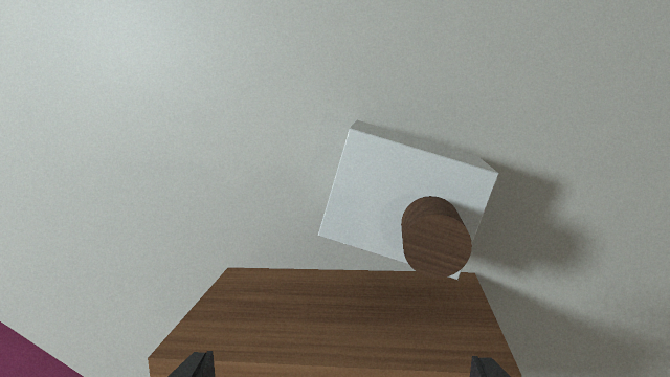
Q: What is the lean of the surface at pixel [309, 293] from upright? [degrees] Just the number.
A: 0
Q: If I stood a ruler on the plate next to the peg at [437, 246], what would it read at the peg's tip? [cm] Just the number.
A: 3.2
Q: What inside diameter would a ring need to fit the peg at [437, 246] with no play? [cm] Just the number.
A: 2.9
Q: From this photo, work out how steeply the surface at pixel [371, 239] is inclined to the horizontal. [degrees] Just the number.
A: 0
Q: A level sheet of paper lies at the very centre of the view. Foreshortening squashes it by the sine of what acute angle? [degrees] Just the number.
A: 76
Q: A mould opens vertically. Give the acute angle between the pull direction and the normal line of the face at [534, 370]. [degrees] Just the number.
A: 0
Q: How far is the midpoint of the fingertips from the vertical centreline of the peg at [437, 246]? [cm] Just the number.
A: 3.2
